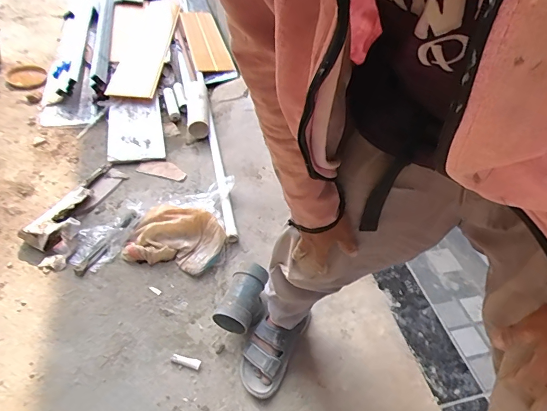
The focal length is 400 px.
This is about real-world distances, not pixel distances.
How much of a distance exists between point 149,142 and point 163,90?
0.47 metres

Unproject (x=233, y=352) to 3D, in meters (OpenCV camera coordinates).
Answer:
(-0.104, 0.379, 1.031)

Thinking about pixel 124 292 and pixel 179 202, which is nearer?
pixel 124 292

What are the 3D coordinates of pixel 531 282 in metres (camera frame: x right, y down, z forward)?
(0.266, 0.079, 0.410)

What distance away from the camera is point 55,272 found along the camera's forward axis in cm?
115.3

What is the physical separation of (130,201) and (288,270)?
2.937 feet

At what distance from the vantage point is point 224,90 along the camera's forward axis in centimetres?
205.9

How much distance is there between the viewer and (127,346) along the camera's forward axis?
1017 millimetres

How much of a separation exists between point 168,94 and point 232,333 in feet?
4.43

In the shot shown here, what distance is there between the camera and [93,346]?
1010 millimetres

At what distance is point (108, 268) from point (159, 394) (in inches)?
16.30

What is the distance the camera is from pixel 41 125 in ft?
5.45

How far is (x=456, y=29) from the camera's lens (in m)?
0.23

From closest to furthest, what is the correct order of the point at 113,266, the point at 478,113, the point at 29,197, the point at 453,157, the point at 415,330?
the point at 478,113 < the point at 453,157 < the point at 415,330 < the point at 113,266 < the point at 29,197

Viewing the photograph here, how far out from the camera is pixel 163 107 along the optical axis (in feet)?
6.28

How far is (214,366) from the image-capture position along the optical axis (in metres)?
1.00

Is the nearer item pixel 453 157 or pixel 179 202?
pixel 453 157

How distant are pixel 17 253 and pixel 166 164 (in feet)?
1.98

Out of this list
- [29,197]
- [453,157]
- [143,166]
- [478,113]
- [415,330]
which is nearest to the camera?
[478,113]

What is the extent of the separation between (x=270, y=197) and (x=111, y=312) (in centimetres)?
63.7

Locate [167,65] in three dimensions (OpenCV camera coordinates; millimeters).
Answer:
(-626, -823, 2345)

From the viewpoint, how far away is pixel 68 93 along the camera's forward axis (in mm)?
1813

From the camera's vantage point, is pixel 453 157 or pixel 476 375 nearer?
pixel 453 157
